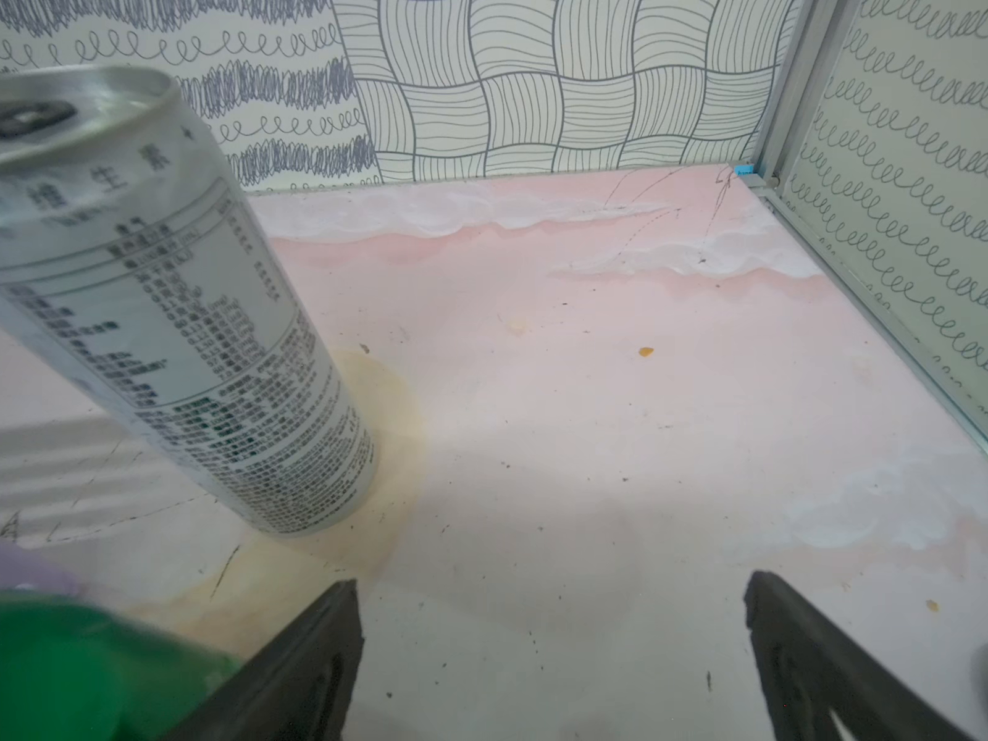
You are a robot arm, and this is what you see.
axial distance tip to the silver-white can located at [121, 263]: 0.8 inches
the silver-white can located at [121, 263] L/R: left
